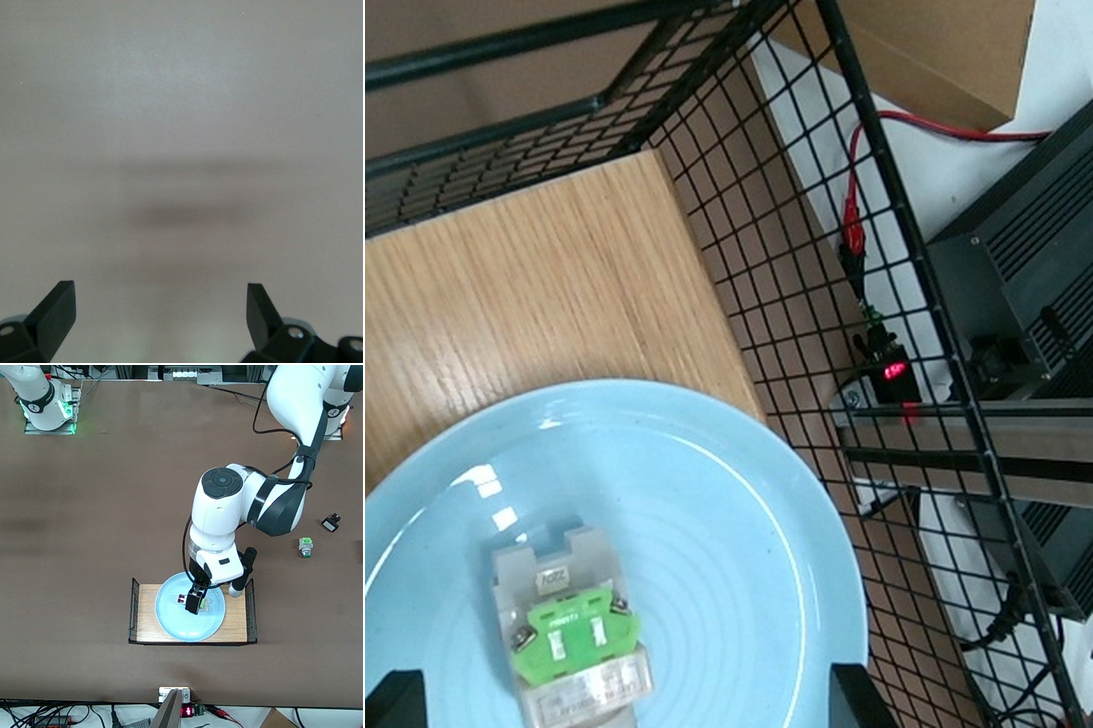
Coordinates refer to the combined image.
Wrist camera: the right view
Operator: How far in the gripper's pointing direction does the red button at pixel (569, 674) lie beyond the fingertips, in cm? Answer in a sentence.
Robot: For the fingertips to be even with the red button at pixel (569, 674), the arm must advance 2.1 centimetres.
Operator: Work out how far left or right the red button at pixel (569, 674) is from the claw. Use cm. Answer in a sentence.
Robot: The lateral offset of the red button at pixel (569, 674) from the gripper fingertips is 1.8 centimetres to the left.
